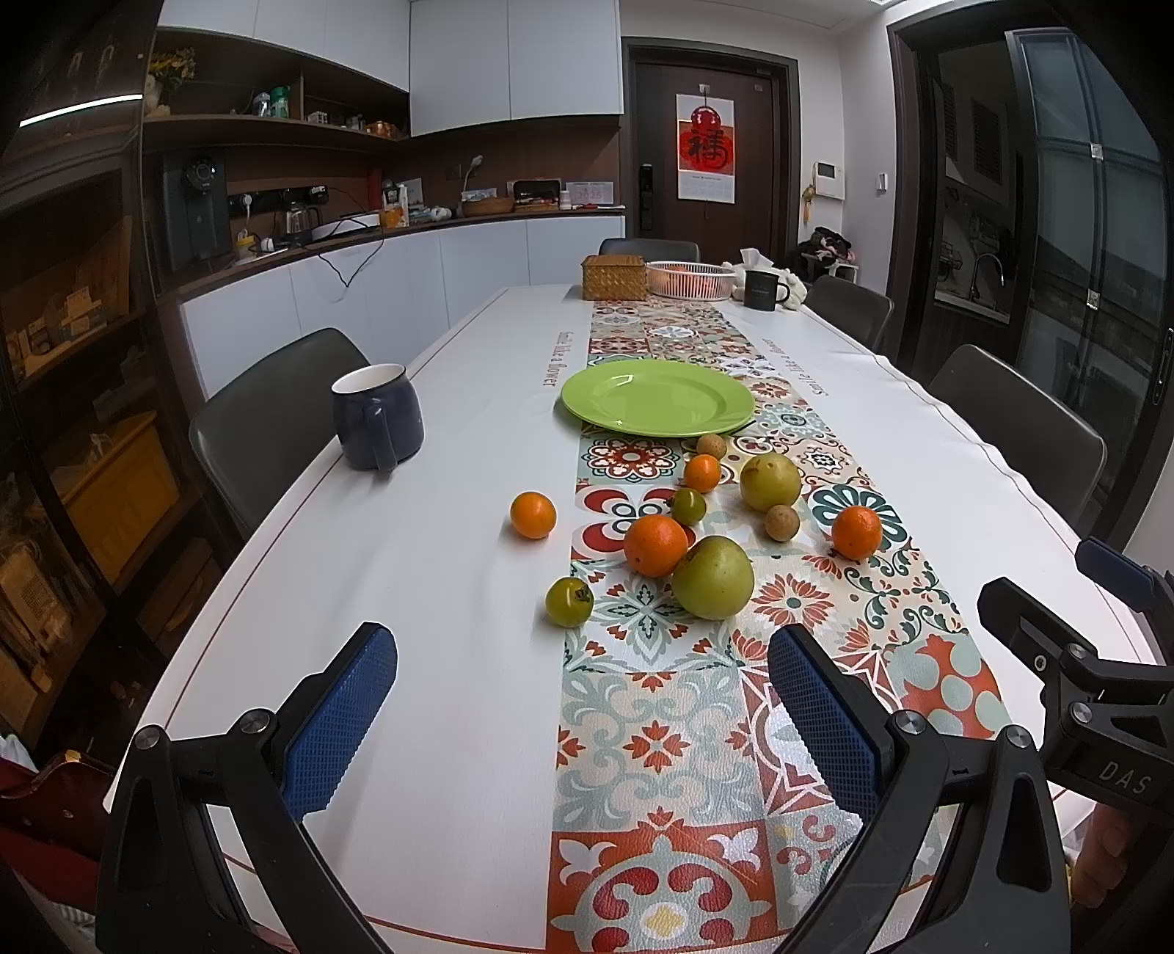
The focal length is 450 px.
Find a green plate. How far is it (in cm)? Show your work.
Position in the image: (650, 398)
Edges: (561, 394), (753, 402)
Span in the image = sqrt((753 - 561)**2 + (402 - 394)**2) = 192 px
Physical span ~ 21.8 cm
Depth = focal length * physical span / span in the image = 450 * 21.8 / 192 = 51.1 cm
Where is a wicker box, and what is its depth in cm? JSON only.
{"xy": [609, 276], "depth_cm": 99.9}
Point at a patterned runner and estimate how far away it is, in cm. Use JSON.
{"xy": [698, 826], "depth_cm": 16.1}
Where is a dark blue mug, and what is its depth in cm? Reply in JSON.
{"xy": [376, 405], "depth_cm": 37.3}
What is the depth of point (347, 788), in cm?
17.2
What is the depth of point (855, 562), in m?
0.293
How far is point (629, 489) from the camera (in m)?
0.376
